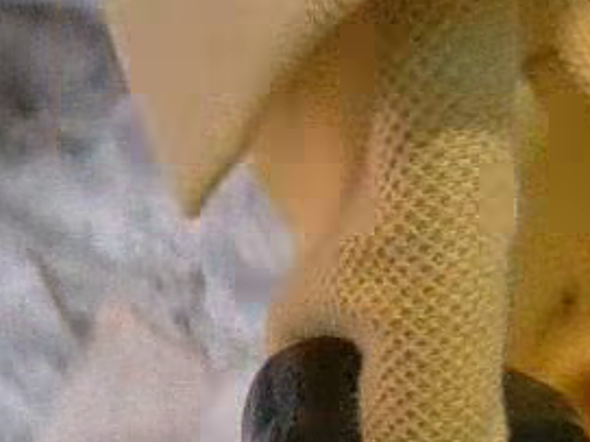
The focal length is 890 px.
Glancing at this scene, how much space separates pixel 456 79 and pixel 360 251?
15mm

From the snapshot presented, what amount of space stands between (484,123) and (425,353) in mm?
17

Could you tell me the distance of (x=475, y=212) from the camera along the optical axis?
65mm

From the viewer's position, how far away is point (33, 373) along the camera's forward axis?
3.458 feet

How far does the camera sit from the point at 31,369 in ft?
3.47

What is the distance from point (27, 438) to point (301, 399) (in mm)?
1041

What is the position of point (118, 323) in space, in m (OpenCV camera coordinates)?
(-0.201, 0.119, 1.017)

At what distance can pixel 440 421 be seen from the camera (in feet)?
0.21

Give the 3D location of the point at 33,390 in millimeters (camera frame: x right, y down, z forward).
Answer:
(-309, 203, 1046)

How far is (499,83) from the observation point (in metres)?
0.07

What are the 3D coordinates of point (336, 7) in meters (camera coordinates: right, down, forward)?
(0.003, -0.015, 0.066)

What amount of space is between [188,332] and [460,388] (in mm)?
921

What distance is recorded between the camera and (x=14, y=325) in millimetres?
1091

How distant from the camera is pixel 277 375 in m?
0.07

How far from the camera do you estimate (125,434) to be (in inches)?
38.07

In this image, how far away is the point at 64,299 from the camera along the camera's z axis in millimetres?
1065
